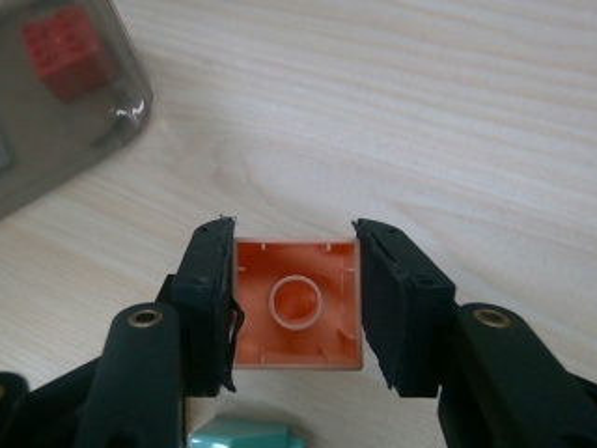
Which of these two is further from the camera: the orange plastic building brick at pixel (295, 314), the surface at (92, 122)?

That's the surface at (92, 122).

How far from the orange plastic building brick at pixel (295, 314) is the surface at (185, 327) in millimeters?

Around 30 millimetres.

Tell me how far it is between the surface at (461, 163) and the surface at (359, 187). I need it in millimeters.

They're about 45 millimetres apart.

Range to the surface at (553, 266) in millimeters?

I'd say 166 millimetres.

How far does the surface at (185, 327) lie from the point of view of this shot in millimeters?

Approximately 72 millimetres.

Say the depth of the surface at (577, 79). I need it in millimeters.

Approximately 190 millimetres.

